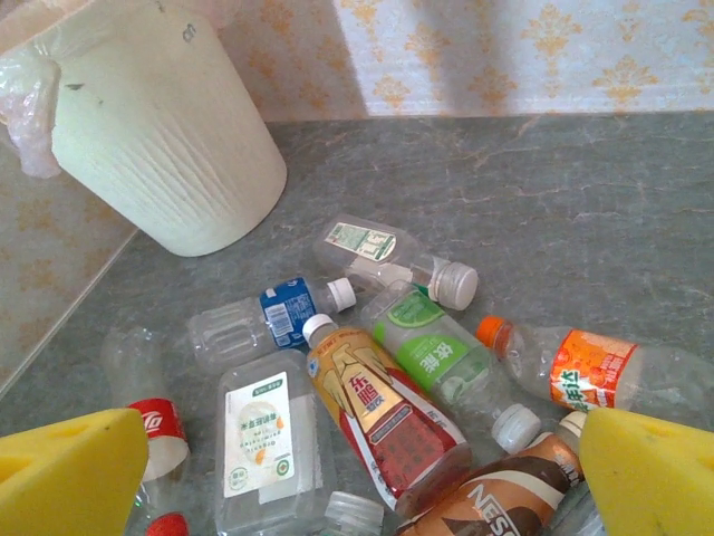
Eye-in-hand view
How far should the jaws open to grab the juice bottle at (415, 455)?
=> Approx. 0.06 m
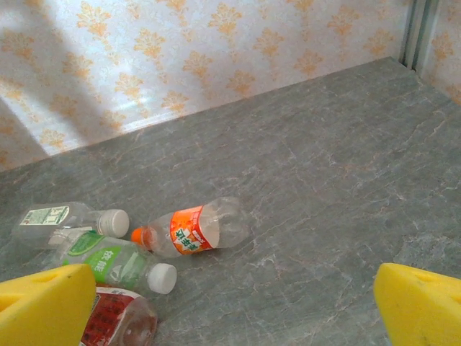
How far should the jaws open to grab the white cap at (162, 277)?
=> Approx. 0.03 m
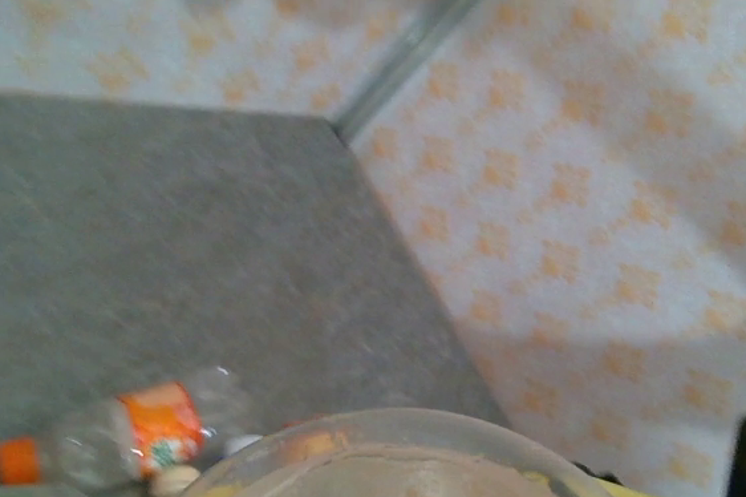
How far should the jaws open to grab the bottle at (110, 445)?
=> Approx. 0.06 m
